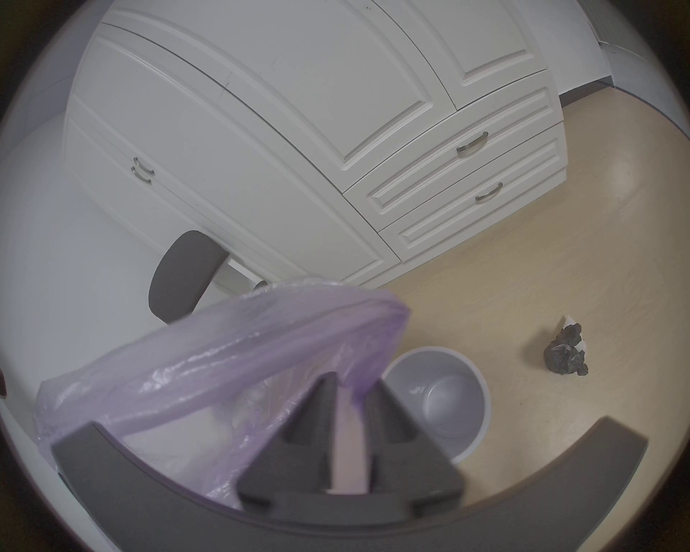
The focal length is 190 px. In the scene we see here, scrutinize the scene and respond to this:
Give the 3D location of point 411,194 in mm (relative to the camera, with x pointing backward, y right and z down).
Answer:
(-519, 202, -249)

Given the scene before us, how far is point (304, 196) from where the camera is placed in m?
0.528

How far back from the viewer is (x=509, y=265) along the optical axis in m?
0.488

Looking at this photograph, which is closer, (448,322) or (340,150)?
(340,150)

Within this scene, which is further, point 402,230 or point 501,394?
point 402,230

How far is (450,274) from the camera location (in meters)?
0.641

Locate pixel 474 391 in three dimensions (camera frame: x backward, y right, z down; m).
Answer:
(-0.381, 0.341, 0.299)

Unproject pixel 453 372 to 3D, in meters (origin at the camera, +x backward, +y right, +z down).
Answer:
(-0.411, 0.282, 0.246)

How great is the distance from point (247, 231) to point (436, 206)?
25.80 inches

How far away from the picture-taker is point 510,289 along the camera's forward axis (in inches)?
17.86

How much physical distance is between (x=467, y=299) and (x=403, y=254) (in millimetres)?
285

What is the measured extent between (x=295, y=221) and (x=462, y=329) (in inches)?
25.06

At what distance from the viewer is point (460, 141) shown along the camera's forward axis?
387mm

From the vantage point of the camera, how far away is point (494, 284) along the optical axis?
0.501 m

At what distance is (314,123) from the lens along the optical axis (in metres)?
0.380

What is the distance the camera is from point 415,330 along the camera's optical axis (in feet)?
2.049

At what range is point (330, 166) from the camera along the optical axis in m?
0.467

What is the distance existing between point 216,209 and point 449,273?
86.7 cm

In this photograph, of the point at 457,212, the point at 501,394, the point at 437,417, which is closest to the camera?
the point at 501,394

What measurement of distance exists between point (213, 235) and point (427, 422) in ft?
3.120

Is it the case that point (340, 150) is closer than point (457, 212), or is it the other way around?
point (340, 150)

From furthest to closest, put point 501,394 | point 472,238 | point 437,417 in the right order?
point 472,238, point 437,417, point 501,394

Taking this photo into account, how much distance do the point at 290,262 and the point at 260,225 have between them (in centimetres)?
19.4
